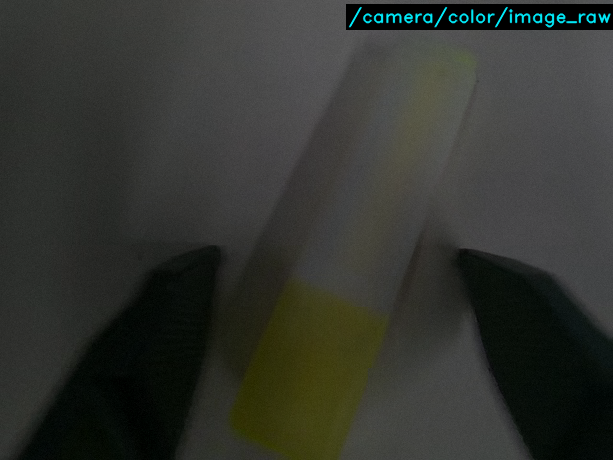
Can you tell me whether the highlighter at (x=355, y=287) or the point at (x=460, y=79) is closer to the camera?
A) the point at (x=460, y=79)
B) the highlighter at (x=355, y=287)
B)
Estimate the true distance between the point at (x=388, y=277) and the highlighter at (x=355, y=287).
1.1 centimetres.
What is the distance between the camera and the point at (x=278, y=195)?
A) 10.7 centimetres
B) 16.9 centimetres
A)
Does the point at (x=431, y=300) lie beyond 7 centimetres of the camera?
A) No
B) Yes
B)
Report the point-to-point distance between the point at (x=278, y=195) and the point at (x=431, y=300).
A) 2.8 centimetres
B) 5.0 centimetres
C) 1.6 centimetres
B)
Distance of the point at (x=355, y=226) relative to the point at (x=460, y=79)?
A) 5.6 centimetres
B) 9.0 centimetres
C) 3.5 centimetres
A)
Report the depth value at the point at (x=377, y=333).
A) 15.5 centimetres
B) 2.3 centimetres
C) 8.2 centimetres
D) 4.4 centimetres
C)
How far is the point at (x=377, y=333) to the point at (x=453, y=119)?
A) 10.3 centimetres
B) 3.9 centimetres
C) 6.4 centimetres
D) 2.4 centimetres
C)
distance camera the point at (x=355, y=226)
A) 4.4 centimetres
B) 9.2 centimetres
B)
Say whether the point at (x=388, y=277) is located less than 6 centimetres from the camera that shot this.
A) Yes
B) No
B)
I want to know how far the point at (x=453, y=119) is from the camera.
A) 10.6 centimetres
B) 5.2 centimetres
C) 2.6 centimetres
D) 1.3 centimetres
A)
